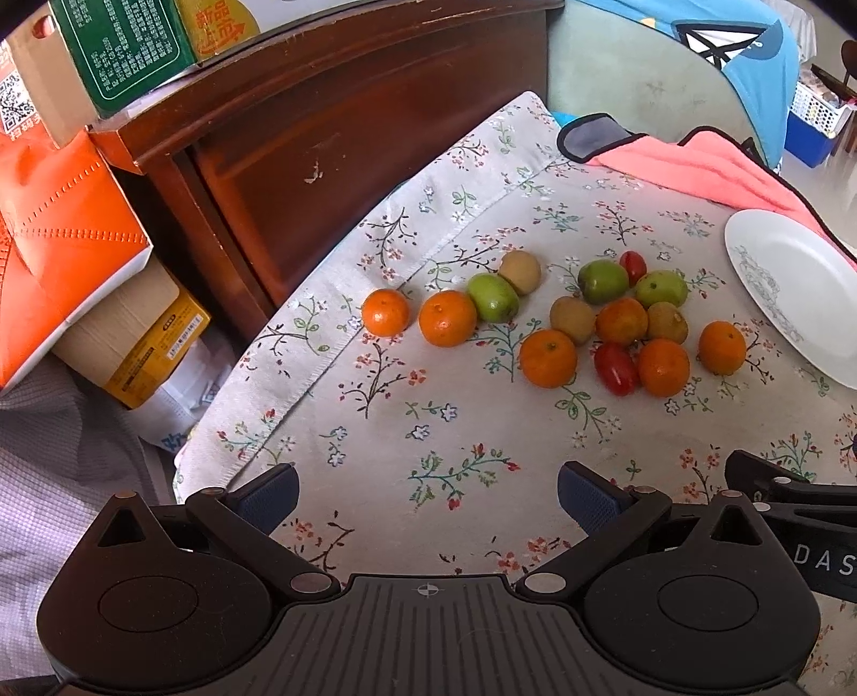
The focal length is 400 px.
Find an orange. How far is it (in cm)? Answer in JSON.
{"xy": [549, 354], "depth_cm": 20.3}
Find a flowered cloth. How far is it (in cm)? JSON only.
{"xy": [427, 455], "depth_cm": 20.8}
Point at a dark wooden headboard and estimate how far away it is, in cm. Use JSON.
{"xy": [269, 151], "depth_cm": 19.7}
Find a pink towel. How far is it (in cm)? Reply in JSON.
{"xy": [703, 167], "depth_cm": 29.4}
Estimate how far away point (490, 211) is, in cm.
31.2
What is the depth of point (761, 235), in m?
0.26
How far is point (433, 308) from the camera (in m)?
0.23
